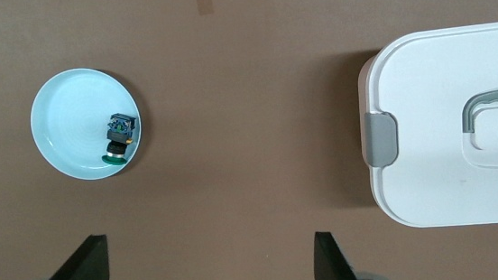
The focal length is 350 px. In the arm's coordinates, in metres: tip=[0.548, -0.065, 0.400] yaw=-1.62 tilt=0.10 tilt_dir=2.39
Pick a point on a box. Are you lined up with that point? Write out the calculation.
Box: at (449, 122)
Spot straight below the gripper: (245, 105)
Gap right in the picture: about 0.243 m
Gap up in the picture: about 0.002 m
Picture right, in the arm's axes = (cos(yaw), sin(yaw)) = (cos(-1.62), sin(-1.62)) = (-0.049, -0.999)
Picture up, in the arm's axes = (-sin(yaw), cos(yaw)) = (0.999, -0.049)
Move = gap right * picture right + gap up * picture up = 0.243 * (-0.049, -0.999) + 0.002 * (0.999, -0.049) = (-0.010, -0.243) m
Goal = tip + move = (0.548, -0.065) + (-0.010, -0.243) = (0.538, -0.308) m
Distance to move = sqrt((-0.010)^2 + (-0.243)^2) = 0.243 m
Lined up (within 0.02 m)? 0.243 >= 0.02, so no
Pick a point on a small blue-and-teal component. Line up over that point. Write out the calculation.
Small blue-and-teal component: at (118, 137)
Spot straight below the gripper: (245, 105)
Gap right in the picture: about -0.201 m
Gap up in the picture: about -0.045 m
Picture right, in the arm's axes = (cos(yaw), sin(yaw)) = (cos(-1.62), sin(-1.62)) = (-0.049, -0.999)
Picture up, in the arm's axes = (-sin(yaw), cos(yaw)) = (0.999, -0.049)
Move = gap right * picture right + gap up * picture up = -0.201 * (-0.049, -0.999) + (-0.045) * (0.999, -0.049) = (-0.035, 0.203) m
Goal = tip + move = (0.548, -0.065) + (-0.035, 0.203) = (0.513, 0.138) m
Distance to move = sqrt((-0.035)^2 + 0.203^2) = 0.206 m
Already lined up (within 0.02 m)? 0.206 >= 0.02, so no
